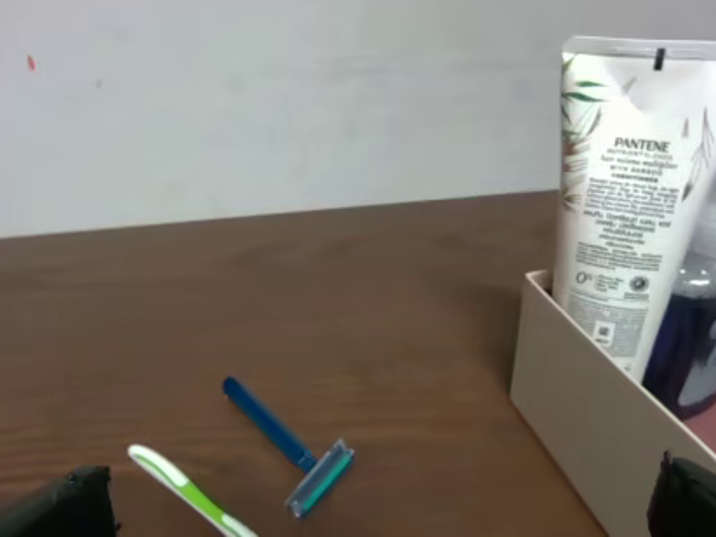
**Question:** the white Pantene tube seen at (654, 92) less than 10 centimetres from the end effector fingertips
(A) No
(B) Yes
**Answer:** A

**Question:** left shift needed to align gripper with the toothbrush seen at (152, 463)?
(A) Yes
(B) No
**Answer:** A

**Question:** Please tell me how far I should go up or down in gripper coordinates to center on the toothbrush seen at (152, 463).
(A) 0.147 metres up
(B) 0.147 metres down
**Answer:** B

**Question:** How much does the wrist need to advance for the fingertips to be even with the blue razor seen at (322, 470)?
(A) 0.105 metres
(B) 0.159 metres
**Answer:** B

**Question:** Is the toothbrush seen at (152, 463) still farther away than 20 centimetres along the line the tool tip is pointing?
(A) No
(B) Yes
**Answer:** A

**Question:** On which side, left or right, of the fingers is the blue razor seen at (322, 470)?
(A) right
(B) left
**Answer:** B

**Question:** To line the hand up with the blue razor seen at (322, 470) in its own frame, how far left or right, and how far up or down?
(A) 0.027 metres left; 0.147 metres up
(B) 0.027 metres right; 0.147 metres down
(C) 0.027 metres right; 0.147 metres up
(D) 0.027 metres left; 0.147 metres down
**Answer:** D

